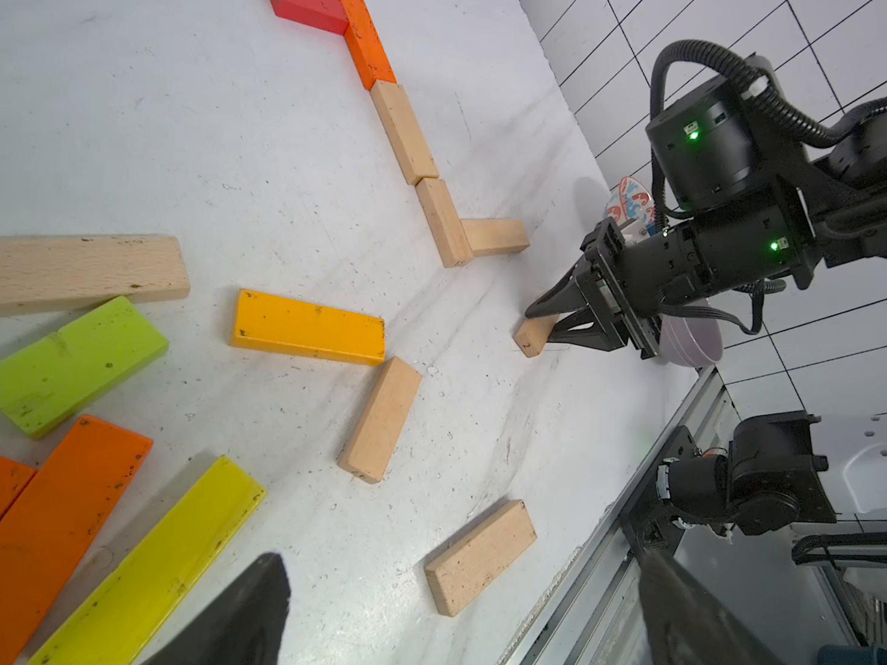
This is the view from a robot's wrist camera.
In 3D, how far are the fingertips from the yellow block near 151,579? Distance from the claw tips to the yellow block near 151,579 is estimated at 6.0 in.
Shift the hand to face the green block near 68,366: how much over and up or down? Along its own axes, the gripper should go toward the green block near 68,366 by 6.5 in left and 0.0 in up.
How far to the left or right of where the gripper is pointing is the yellow-orange block near 309,327? The lateral shift required before the jaws line up with the yellow-orange block near 309,327 is 3.4 in left.
Estimate how much forward motion is left before the fingertips draw level with the yellow-orange block near 309,327. Only counting the approach direction, the yellow-orange block near 309,327 is forward of the fingertip plane by 6.3 in.
Forward gap along the approach axis between gripper tips and the green block near 68,366? Projected onto the approach axis, the distance from the fingertips to the green block near 68,366 comes to 3.5 in.
